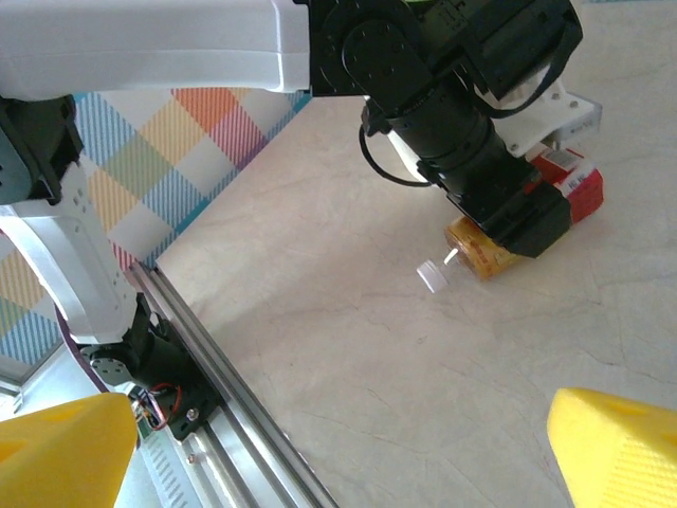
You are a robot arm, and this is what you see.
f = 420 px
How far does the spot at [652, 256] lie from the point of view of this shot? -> Approx. 0.357 metres.
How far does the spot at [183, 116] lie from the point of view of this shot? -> Approx. 0.742 metres.
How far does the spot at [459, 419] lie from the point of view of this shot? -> Approx. 0.356 metres.
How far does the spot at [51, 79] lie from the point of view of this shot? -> Approx. 0.236 metres.
